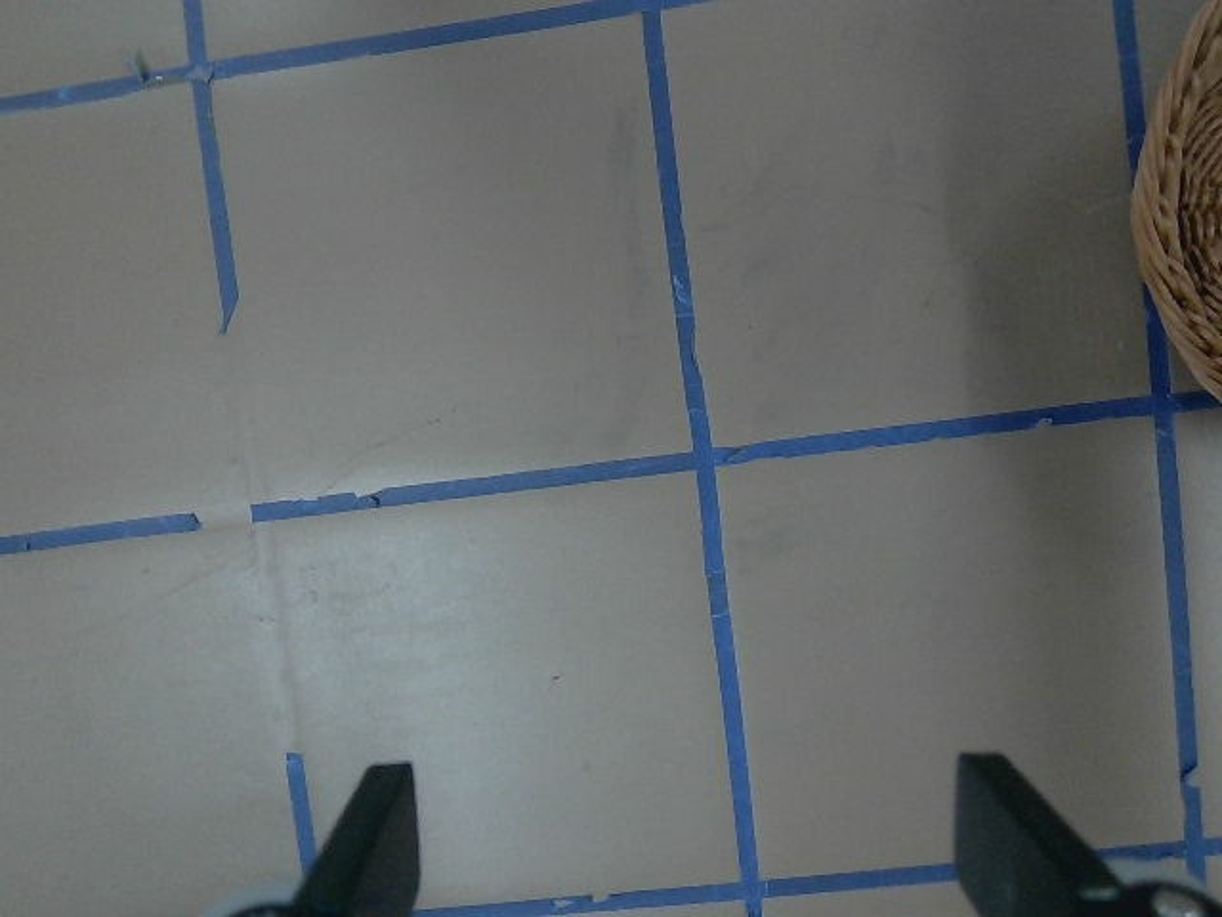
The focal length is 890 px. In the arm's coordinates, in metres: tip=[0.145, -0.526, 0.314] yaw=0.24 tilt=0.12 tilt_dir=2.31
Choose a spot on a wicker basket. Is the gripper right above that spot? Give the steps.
Wicker basket: pixel (1180, 295)
Spot straight below the gripper: (675, 563)
Error right in the image ≈ 0.223 m
Error up in the image ≈ 0.122 m
Image right, in the arm's axes = (cos(yaw), sin(yaw)) = (cos(0.24), sin(0.24)) = (0.971, 0.238)
Image up, in the arm's axes = (-sin(yaw), cos(yaw)) = (-0.238, 0.971)
Move = error right · image right + error up · image up = 0.223 · (0.971, 0.238) + 0.122 · (-0.238, 0.971) = (0.187, 0.172) m
Goal = tip + move = (0.145, -0.526) + (0.187, 0.172) = (0.332, -0.354) m
Distance to move = √(0.187² + 0.172²) = 0.254 m
Lined up (within 0.02 m)? 0.254 ≥ 0.02, so no
